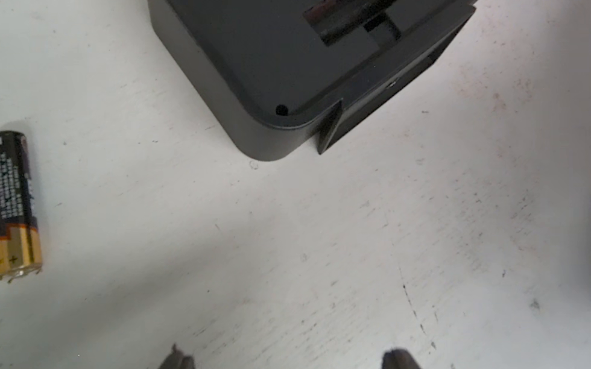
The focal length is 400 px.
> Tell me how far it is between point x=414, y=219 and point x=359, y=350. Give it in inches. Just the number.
2.3
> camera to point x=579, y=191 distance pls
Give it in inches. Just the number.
8.7
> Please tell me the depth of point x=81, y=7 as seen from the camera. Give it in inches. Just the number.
7.0
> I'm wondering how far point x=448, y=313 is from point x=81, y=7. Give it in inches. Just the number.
8.3
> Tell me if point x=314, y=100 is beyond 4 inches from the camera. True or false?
True
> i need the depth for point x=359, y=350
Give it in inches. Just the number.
6.9
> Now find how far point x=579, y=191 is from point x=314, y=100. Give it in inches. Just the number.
6.4
